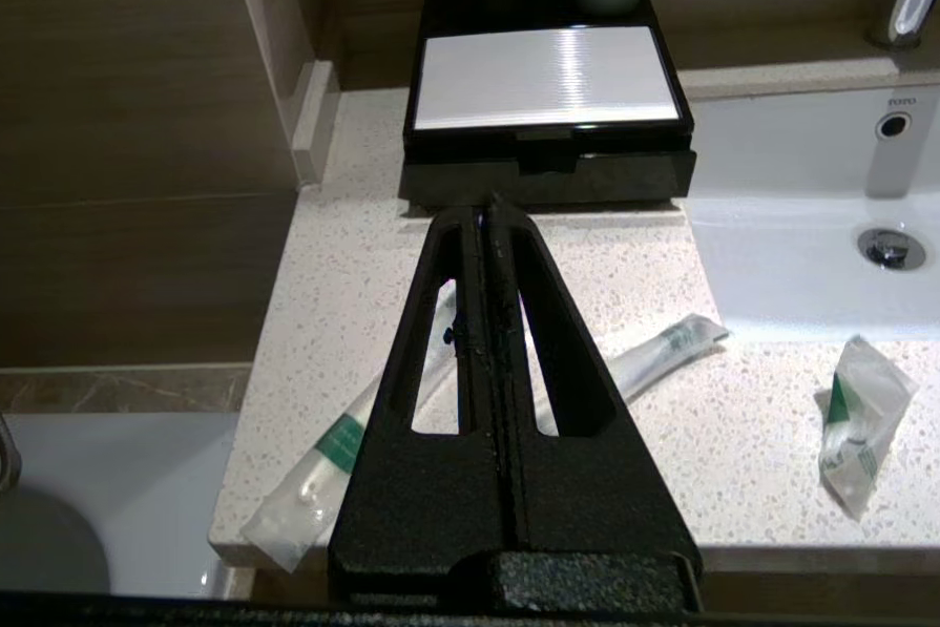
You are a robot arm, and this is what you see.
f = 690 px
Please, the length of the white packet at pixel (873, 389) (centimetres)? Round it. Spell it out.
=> eight centimetres
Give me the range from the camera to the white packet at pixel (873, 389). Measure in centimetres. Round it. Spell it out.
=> thirty-seven centimetres
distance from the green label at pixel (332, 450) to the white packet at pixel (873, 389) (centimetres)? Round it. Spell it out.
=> thirty centimetres
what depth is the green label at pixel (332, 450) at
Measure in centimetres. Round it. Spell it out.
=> forty centimetres
